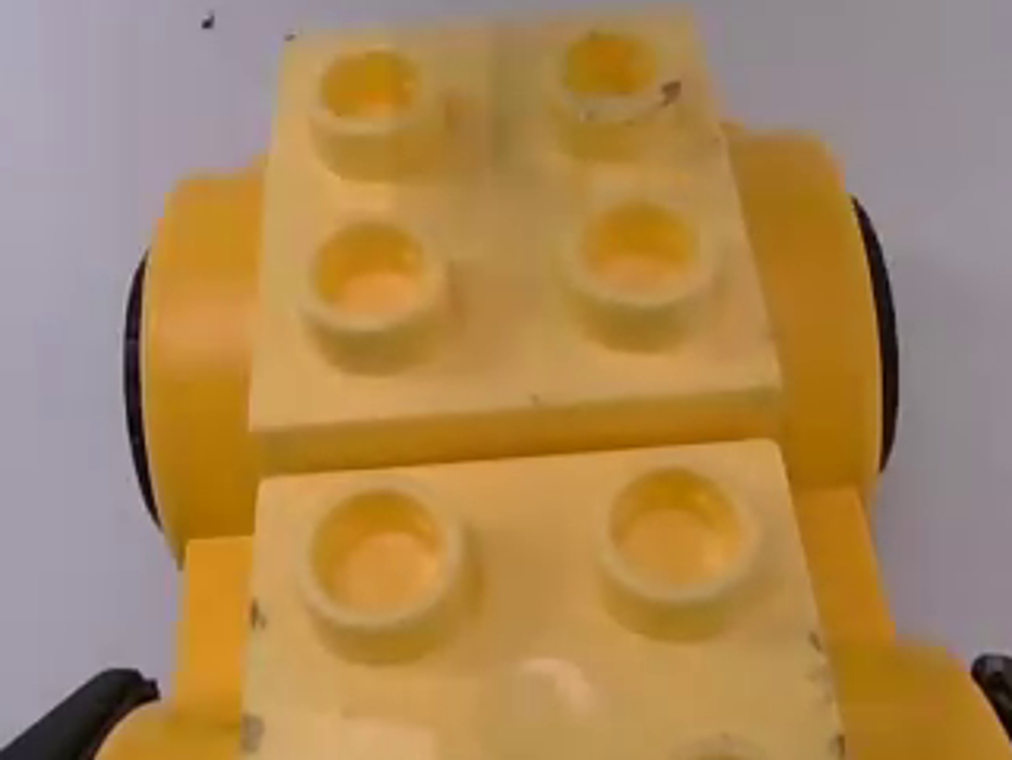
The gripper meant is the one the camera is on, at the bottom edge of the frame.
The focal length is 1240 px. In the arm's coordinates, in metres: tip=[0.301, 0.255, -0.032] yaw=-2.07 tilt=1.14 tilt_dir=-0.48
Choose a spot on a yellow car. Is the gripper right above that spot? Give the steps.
Yellow car: at (534, 723)
Where the gripper would land: (555, 735)
Gap right in the picture ≈ 0.000 m
Gap up in the picture ≈ -0.011 m
Picture right, in the arm's axes = (cos(yaw), sin(yaw)) = (cos(-2.07), sin(-2.07)) = (-0.479, -0.878)
Picture up, in the arm's axes = (-sin(yaw), cos(yaw)) = (0.878, -0.479)
Move = gap right × picture right + gap up × picture up = 0.000 × (-0.479, -0.878) + (-0.011) × (0.878, -0.479) = (-0.010, 0.005) m
Target = tip + move = (0.301, 0.255) + (-0.010, 0.005) = (0.291, 0.260) m
Length of the move = √((-0.010)² + 0.005²) = 0.011 m
Lined up (within 0.02 m)? 0.011 < 0.02, so yes
